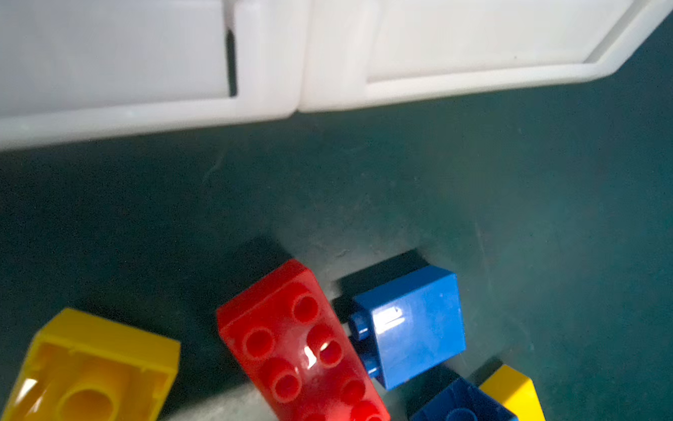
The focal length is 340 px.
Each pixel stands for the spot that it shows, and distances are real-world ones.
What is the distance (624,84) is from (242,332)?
0.212 m

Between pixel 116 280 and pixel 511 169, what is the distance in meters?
0.159

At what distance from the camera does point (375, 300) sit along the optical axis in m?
0.124

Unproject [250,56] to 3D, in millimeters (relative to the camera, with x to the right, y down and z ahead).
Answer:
(-17, -27, 67)

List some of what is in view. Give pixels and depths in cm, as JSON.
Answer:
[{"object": "long red brick", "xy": [302, 364], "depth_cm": 10.5}]

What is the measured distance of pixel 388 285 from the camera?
0.133m

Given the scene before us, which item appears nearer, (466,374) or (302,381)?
(302,381)

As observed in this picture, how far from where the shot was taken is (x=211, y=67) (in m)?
0.068

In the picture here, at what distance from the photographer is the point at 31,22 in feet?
0.181

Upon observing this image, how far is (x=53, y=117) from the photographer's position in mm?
62

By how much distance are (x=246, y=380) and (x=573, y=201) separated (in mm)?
172

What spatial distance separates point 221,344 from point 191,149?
61mm

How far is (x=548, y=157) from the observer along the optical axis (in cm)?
16.2

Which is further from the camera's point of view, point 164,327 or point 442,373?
point 442,373

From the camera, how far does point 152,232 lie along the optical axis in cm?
10.4

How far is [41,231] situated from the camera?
9.4cm

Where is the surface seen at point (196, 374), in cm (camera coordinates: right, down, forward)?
(-4.8, 5.2, 11.2)

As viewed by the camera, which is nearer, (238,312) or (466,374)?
(238,312)
